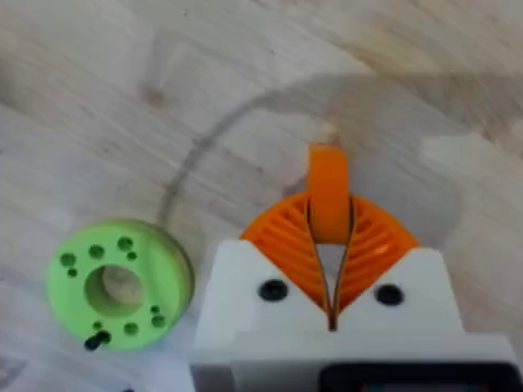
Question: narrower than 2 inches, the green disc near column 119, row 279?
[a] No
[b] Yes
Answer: a

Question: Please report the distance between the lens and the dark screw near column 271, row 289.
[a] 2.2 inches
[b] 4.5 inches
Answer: b

